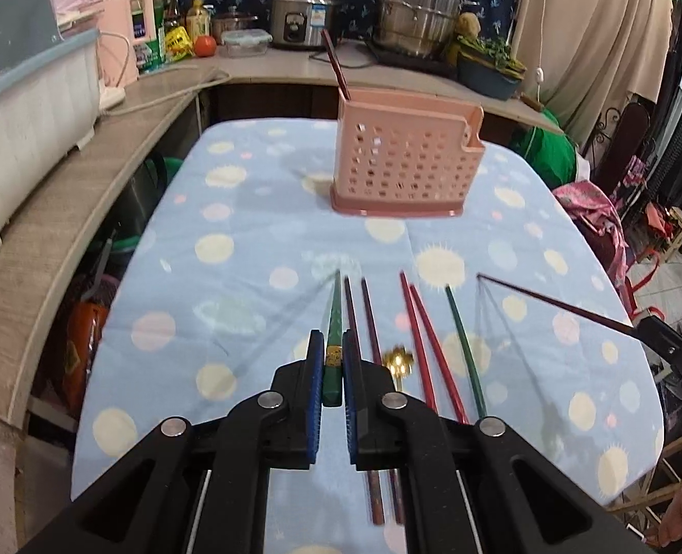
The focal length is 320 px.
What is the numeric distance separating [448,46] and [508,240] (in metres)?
0.827

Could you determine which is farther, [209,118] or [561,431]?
[209,118]

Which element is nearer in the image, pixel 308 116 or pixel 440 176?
pixel 440 176

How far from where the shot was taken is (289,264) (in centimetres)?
33.1

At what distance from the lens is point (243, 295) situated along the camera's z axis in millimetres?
300

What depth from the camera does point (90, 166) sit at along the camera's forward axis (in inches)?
12.07

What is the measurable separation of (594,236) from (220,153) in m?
1.264

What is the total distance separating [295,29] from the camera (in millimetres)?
751

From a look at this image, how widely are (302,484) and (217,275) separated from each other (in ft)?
0.710

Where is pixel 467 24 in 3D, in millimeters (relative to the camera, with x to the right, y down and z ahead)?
(455, -866, 775)

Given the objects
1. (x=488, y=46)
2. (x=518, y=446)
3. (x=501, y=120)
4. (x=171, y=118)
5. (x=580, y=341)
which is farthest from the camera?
(x=501, y=120)

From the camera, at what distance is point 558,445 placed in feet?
0.736

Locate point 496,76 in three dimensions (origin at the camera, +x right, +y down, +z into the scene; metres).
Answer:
(0.471, -0.586, 0.722)

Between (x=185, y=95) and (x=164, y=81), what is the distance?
0.490ft

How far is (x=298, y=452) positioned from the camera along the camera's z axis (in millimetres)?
62

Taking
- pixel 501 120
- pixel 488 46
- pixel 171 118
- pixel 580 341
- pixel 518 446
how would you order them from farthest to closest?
pixel 501 120, pixel 488 46, pixel 171 118, pixel 580 341, pixel 518 446

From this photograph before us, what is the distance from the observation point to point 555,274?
364 mm

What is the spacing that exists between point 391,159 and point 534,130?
0.947 metres

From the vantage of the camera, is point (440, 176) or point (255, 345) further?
point (440, 176)

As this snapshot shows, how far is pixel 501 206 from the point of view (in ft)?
1.463

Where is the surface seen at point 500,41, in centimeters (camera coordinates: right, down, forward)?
(47.7, -67.7, 64.6)

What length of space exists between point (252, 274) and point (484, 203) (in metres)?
0.354

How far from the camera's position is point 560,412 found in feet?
0.808
